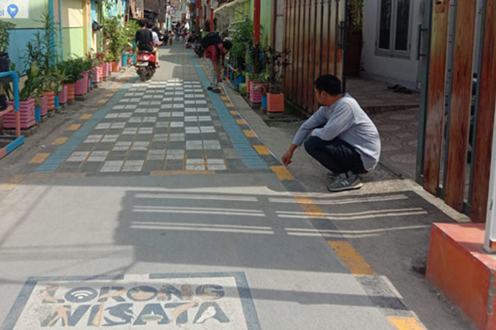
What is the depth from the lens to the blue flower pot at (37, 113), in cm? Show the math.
Edge pixels: (37, 106), (38, 122)
Real size across the view ≈ 27.4 cm
Size in the image = √((38 - 37)² + (122 - 106)²) = 16 px
Focal length ≈ 570 px
Depth = focal length × real size / size in the image = 570 × 27.4 / 16 = 976.1 cm
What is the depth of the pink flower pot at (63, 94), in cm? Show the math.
Edge pixels: (63, 86), (63, 103)
Real size across the view ≈ 34.6 cm
Size in the image = 103 - 86 = 17 px
Depth = focal length × real size / size in the image = 570 × 34.6 / 17 = 1160.1 cm
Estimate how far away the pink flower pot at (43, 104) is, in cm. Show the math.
Edge pixels: (43, 95), (44, 115)
Real size across the view ≈ 35.9 cm
Size in the image = √((44 - 43)² + (115 - 95)²) = 20 px
Depth = focal length × real size / size in the image = 570 × 35.9 / 20 = 1023.1 cm
